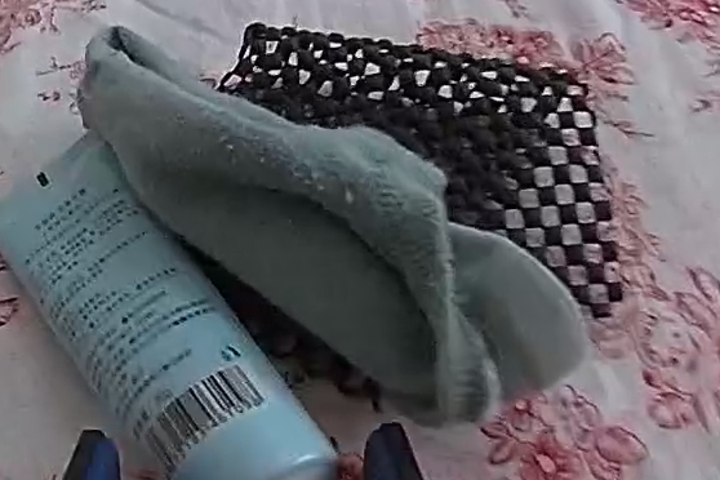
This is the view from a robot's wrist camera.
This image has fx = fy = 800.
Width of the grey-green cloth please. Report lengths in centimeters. 3.5 cm.
